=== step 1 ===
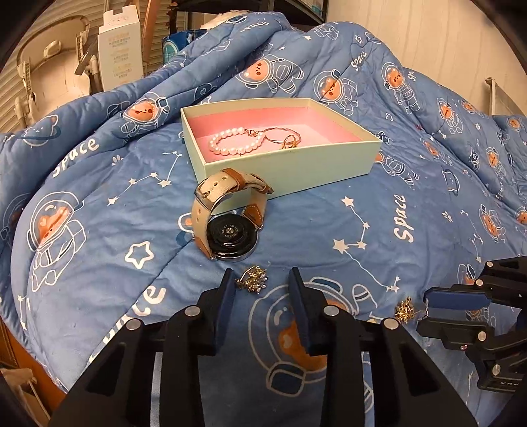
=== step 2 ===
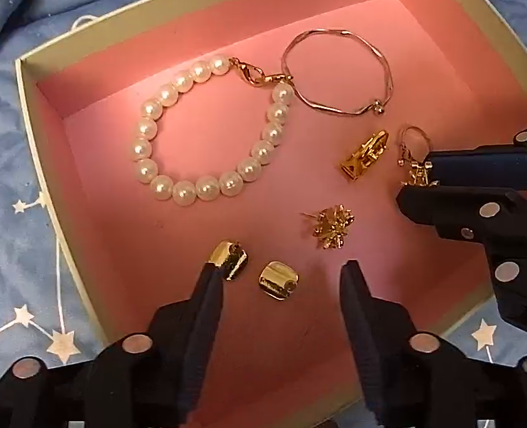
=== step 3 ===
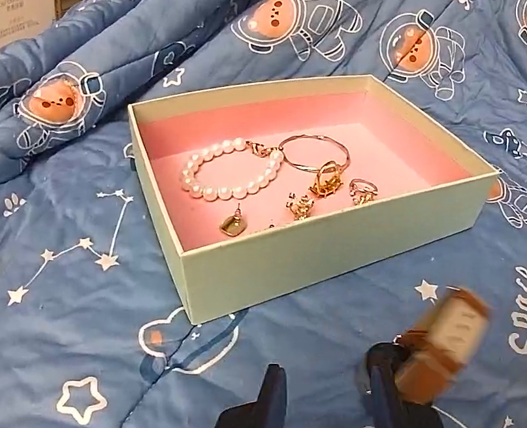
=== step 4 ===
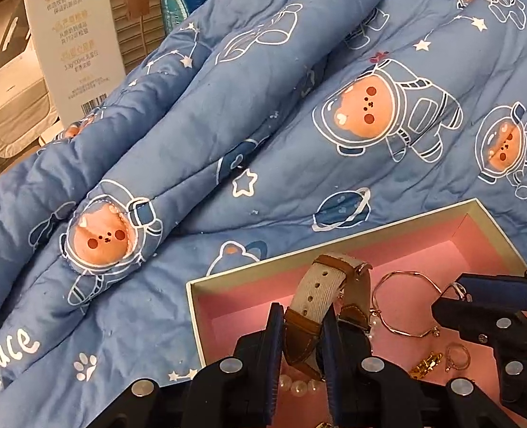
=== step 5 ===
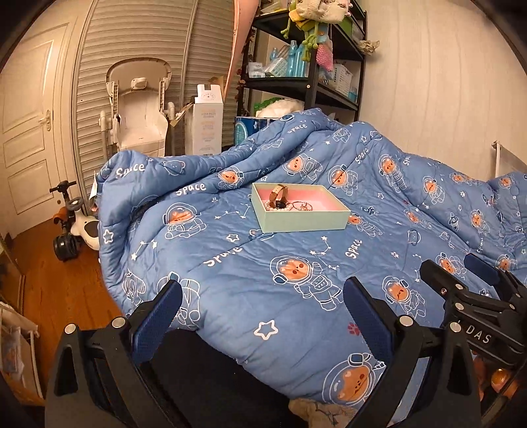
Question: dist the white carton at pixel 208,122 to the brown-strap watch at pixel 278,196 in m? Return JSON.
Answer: {"result_m": 0.435}

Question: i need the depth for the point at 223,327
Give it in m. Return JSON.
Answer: {"result_m": 0.220}

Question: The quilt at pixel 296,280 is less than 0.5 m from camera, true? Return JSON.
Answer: {"result": true}

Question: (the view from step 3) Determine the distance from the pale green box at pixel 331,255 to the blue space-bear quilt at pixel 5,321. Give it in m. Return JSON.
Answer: {"result_m": 0.172}

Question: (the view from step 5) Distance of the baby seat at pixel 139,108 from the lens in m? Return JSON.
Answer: {"result_m": 1.058}

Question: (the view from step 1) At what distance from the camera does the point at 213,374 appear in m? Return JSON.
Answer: {"result_m": 0.080}

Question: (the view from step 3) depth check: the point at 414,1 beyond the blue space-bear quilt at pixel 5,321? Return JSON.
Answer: {"result": true}

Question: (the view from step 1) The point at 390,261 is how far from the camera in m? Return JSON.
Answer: {"result_m": 0.141}

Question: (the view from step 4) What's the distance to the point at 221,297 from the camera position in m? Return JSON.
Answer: {"result_m": 0.159}

